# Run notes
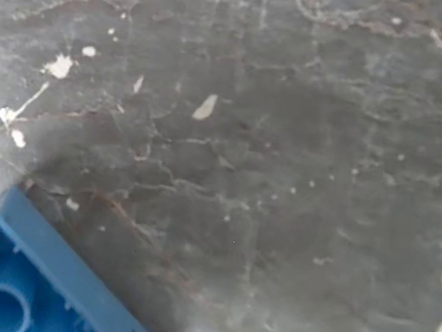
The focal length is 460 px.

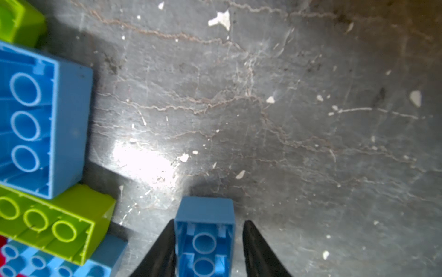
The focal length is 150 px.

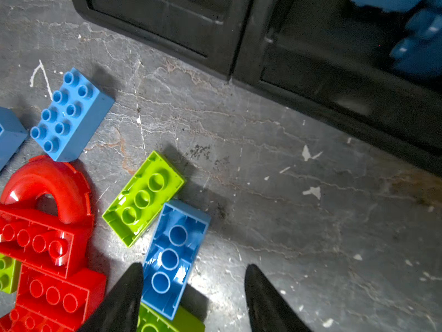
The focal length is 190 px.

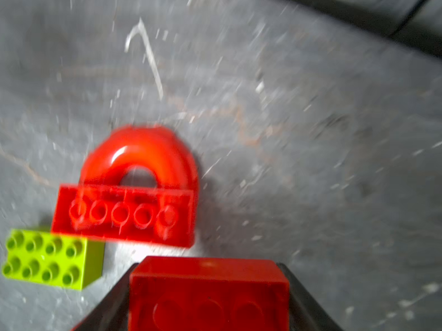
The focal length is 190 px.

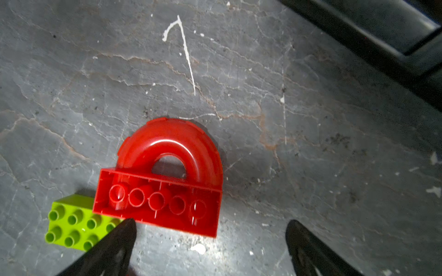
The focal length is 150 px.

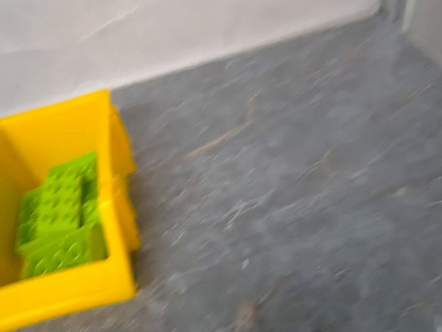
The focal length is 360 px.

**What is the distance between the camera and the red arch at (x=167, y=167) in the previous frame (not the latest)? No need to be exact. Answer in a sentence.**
Relative to the camera, the red arch at (x=167, y=167) in the previous frame (not the latest) sits at a depth of 5 inches.

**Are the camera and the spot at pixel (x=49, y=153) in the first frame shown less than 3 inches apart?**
no

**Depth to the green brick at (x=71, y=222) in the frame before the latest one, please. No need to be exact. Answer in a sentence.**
The green brick at (x=71, y=222) in the frame before the latest one is at a depth of 5 inches.

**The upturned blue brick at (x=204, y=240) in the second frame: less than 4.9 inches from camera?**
yes

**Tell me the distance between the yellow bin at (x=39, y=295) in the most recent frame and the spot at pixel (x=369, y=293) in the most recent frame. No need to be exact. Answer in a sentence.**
The straight-line distance between the yellow bin at (x=39, y=295) in the most recent frame and the spot at pixel (x=369, y=293) in the most recent frame is 9 inches.

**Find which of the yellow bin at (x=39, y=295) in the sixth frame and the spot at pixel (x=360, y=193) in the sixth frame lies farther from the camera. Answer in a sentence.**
Of the yellow bin at (x=39, y=295) in the sixth frame and the spot at pixel (x=360, y=193) in the sixth frame, the one sitting further away is the spot at pixel (x=360, y=193) in the sixth frame.

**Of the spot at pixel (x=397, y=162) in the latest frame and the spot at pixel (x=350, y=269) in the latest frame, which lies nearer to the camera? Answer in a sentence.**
Between the spot at pixel (x=397, y=162) in the latest frame and the spot at pixel (x=350, y=269) in the latest frame, the one more in the foreground is the spot at pixel (x=350, y=269) in the latest frame.

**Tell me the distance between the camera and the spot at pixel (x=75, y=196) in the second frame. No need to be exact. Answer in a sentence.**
By my estimate, the spot at pixel (x=75, y=196) in the second frame is 4 inches from the camera.

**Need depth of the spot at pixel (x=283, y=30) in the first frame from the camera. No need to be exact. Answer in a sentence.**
The spot at pixel (x=283, y=30) in the first frame sits 5 inches from the camera.

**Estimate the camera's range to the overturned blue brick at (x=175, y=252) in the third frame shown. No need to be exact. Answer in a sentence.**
The camera sees the overturned blue brick at (x=175, y=252) in the third frame shown at a depth of 5 inches.

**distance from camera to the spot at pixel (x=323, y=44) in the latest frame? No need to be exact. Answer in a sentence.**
Along the camera's viewing axis, the spot at pixel (x=323, y=44) in the latest frame is 19 inches out.

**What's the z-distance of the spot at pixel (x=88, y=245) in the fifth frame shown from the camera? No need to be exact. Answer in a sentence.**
The spot at pixel (x=88, y=245) in the fifth frame shown is at a depth of 5 inches.

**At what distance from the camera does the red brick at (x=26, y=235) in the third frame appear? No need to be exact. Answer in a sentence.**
The distance from the camera to the red brick at (x=26, y=235) in the third frame is 5 inches.

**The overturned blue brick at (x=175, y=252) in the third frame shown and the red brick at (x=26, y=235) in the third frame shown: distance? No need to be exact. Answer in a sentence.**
The overturned blue brick at (x=175, y=252) in the third frame shown and the red brick at (x=26, y=235) in the third frame shown sit about 5 inches from each other.

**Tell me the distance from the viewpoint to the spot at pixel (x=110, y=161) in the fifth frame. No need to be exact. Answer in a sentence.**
The distance between the lens and the spot at pixel (x=110, y=161) in the fifth frame is 6 inches.

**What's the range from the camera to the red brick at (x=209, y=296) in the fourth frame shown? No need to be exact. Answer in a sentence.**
The camera is separated from the red brick at (x=209, y=296) in the fourth frame shown by 3 inches.

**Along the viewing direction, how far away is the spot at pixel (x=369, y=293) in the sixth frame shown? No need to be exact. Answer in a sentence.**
The scene depth at the spot at pixel (x=369, y=293) in the sixth frame shown is 10 inches.

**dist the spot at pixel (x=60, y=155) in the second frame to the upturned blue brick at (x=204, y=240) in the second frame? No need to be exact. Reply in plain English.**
Straight-line distance, the spot at pixel (x=60, y=155) in the second frame to the upturned blue brick at (x=204, y=240) in the second frame: 3 inches.

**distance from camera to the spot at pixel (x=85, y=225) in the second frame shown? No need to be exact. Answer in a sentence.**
Measured from the camera, the spot at pixel (x=85, y=225) in the second frame shown is 4 inches away.

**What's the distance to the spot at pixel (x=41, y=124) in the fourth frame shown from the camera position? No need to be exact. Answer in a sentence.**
The scene depth at the spot at pixel (x=41, y=124) in the fourth frame shown is 6 inches.

